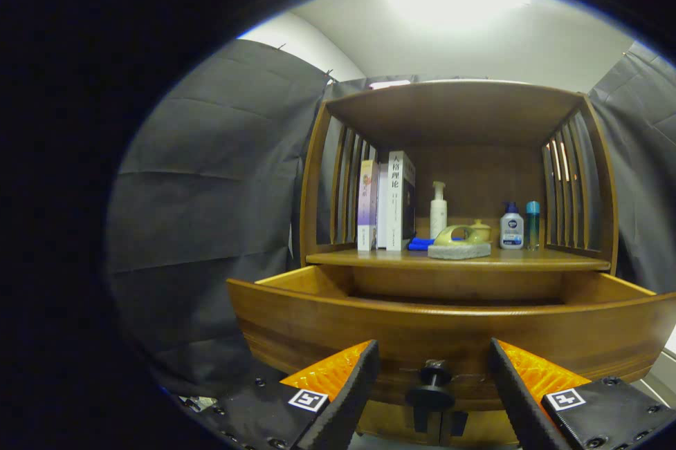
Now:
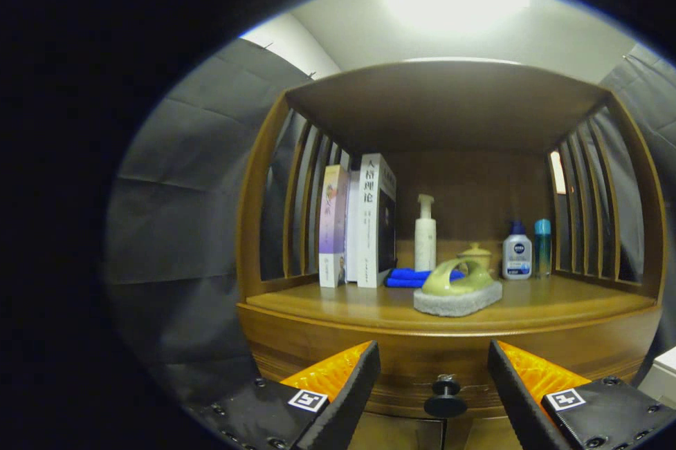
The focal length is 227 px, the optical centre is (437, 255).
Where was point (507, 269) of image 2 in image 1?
[503, 241]
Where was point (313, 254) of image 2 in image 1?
[352, 227]
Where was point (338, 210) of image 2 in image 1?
[372, 193]
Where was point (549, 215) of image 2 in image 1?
[541, 198]
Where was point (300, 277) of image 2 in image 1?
[341, 244]
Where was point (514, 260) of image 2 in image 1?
[509, 233]
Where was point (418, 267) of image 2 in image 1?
[433, 236]
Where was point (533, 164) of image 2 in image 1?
[529, 156]
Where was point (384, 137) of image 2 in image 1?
[405, 136]
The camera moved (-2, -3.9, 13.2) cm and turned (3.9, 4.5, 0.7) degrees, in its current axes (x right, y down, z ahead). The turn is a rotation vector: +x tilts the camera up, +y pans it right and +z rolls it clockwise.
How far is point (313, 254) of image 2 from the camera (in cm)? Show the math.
Same point in image 1: (352, 227)
Lens distortion: too large to triangulate
Estimated depth ≈ 38.6 cm
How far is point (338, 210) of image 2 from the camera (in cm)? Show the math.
Same point in image 1: (372, 193)
Lens distortion: too large to triangulate
Estimated depth ≈ 35.3 cm
